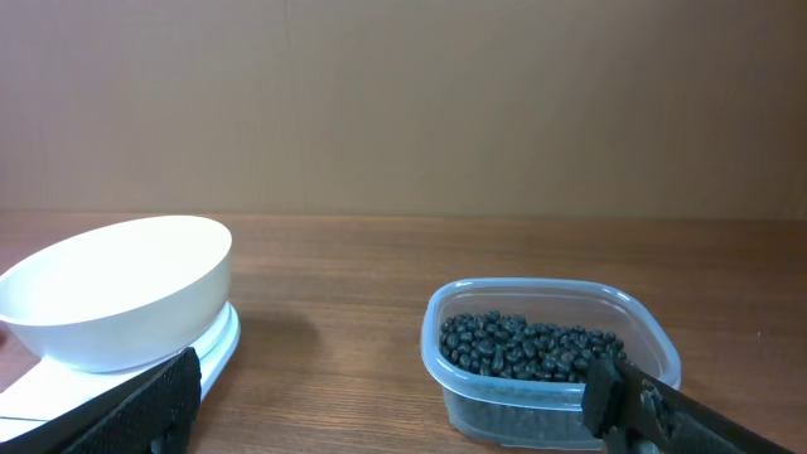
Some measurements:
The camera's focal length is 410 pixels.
> Teleop question: on the wrist feed, do I drive up or down to aim at the scale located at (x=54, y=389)?
down
> What's the camera's distance to the white bowl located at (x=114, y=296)? Answer in centimeters.
37.3
> Along the gripper's pointing direction, how far is the fingertip plane from the scale? Answer in centimeters.
15.8
> How far do I shift left or right to line up with the scale? Answer in centimeters.
left by 26.7
> sideways move needed to align with the white bowl? Answer in centimeters.
left by 26.4
